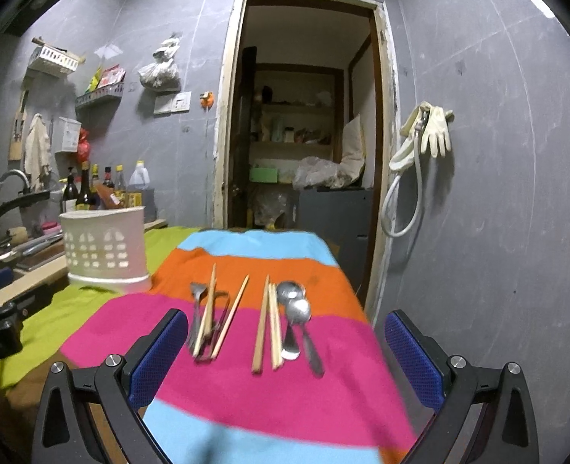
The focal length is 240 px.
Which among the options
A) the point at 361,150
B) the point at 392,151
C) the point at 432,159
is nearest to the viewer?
the point at 432,159

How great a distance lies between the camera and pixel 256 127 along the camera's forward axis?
6.653ft

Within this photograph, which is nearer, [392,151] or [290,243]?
[290,243]

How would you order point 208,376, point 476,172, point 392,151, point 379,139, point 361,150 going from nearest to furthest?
point 208,376 < point 476,172 < point 392,151 < point 379,139 < point 361,150

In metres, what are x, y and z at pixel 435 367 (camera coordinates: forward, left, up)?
(0.058, -0.052, -0.046)

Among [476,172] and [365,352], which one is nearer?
[365,352]

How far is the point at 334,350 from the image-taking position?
0.21 m

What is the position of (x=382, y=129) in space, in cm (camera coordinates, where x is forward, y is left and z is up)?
(92.0, -43.8, 46.5)

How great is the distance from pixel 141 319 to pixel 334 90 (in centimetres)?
234.3

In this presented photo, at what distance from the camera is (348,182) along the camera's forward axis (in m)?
1.39

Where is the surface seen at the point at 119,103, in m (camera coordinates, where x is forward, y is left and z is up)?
(0.779, 0.776, 0.621)

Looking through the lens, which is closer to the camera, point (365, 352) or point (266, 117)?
point (365, 352)

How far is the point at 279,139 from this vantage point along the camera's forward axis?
6.844 feet

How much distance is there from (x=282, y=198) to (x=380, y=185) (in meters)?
1.27

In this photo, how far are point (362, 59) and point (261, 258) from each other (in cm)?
187.2

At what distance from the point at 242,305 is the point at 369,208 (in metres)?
1.21

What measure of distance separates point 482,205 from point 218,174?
3.090ft

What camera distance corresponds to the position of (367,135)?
1517 mm

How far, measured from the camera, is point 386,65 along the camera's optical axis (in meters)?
0.81

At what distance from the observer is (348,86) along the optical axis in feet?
6.04

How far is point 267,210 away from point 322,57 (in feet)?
5.29

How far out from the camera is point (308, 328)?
252 millimetres

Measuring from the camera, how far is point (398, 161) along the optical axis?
796mm
